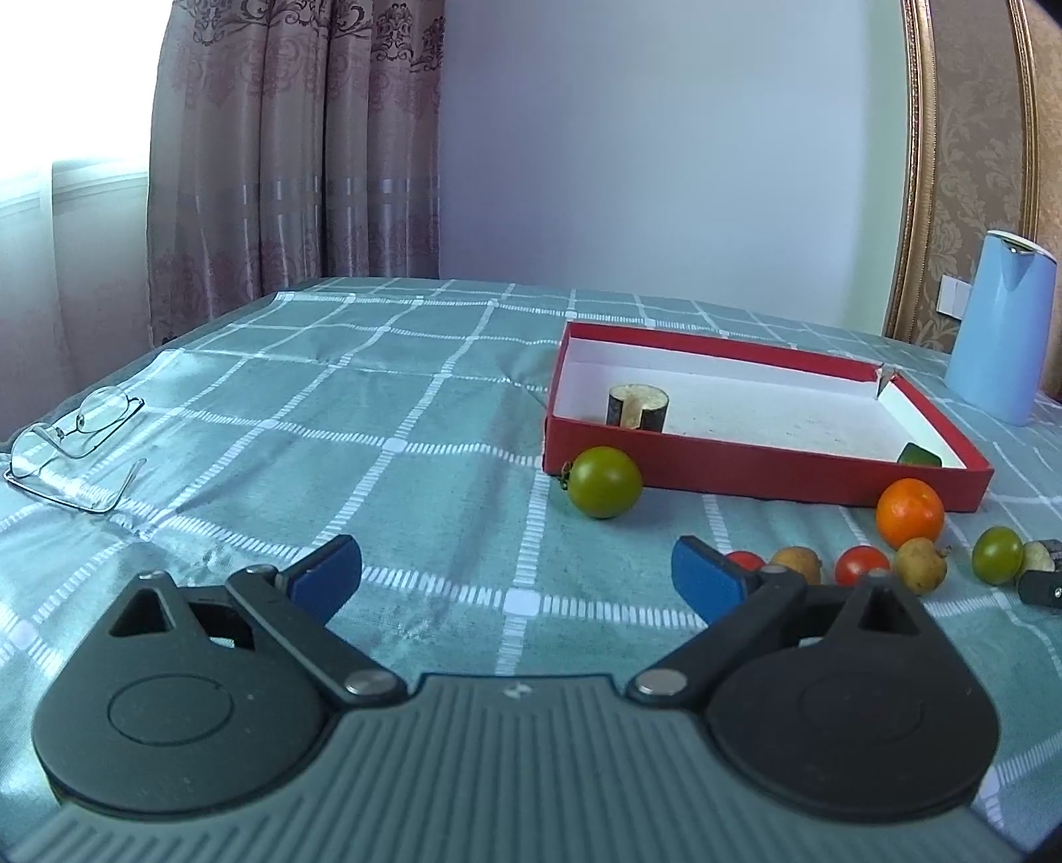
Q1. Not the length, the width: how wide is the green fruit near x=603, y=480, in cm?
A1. Roughly 3.4 centimeters.

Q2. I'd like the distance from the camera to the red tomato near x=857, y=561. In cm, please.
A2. Roughly 17.7 centimeters.

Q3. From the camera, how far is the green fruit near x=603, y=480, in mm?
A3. Roughly 222 millimeters.

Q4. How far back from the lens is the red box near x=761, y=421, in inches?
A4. Roughly 13.2 inches.

